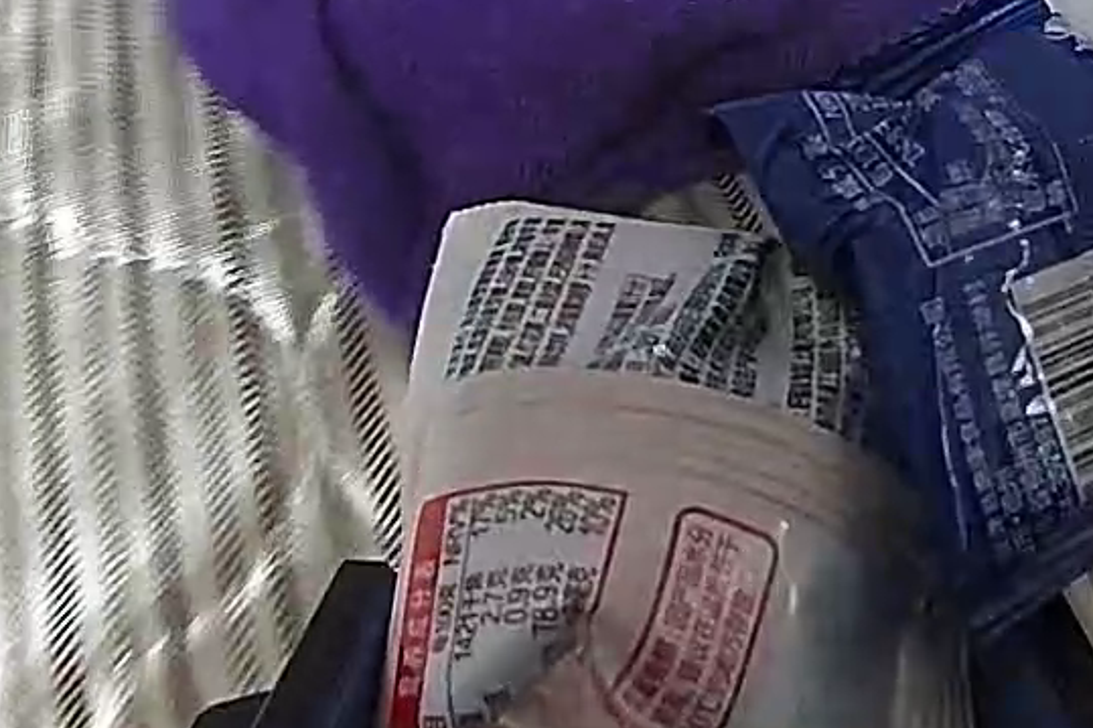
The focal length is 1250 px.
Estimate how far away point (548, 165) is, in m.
0.177
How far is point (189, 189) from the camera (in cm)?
18.7
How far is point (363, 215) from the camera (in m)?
0.164
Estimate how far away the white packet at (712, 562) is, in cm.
10.6
